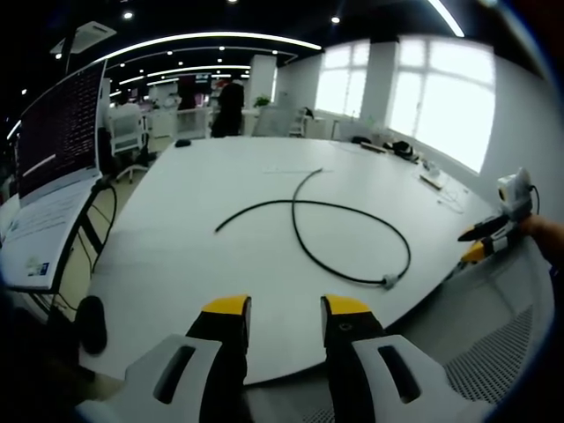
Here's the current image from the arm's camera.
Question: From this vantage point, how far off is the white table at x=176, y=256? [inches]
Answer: about 11.4 in

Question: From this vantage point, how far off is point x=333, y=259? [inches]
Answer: about 13.1 in

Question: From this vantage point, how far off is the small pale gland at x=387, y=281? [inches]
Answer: about 10.8 in

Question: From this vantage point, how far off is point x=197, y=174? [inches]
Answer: about 22.8 in

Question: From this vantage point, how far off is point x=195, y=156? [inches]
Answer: about 29.1 in

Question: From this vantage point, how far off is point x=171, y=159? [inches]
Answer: about 27.5 in

